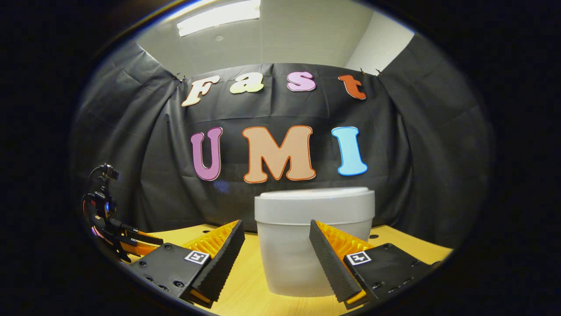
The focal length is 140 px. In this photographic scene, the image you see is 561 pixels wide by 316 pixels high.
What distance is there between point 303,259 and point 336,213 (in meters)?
0.101

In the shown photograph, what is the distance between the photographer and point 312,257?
165mm

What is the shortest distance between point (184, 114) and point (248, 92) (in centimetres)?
47.3

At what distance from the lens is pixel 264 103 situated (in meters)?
0.725

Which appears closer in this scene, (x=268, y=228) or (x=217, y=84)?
(x=268, y=228)

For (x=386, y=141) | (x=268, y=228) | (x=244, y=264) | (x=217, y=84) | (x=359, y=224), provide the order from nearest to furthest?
1. (x=359, y=224)
2. (x=268, y=228)
3. (x=244, y=264)
4. (x=386, y=141)
5. (x=217, y=84)

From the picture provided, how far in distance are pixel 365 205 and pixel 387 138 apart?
2.390 ft

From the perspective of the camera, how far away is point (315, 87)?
0.753 m

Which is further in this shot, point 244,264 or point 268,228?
point 244,264

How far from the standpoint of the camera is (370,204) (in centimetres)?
16.7

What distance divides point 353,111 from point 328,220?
0.811 meters

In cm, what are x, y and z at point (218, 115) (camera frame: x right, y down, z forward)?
(-36.2, -31.1, 72.2)

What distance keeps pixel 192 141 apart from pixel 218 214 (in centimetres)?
51.7

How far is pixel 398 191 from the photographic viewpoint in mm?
565

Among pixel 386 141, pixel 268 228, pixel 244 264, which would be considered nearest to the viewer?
pixel 268 228

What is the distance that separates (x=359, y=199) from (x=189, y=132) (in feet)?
3.030

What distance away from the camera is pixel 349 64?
135.5 cm

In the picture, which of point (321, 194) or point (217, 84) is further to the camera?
point (217, 84)

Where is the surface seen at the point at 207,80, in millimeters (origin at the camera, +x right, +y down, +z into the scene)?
(-551, -708, 796)

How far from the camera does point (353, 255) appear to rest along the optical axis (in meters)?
0.062

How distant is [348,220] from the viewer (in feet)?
0.533

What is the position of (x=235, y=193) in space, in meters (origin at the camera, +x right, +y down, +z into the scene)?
(-0.232, 0.185, 0.685)

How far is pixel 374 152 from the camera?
0.639 meters
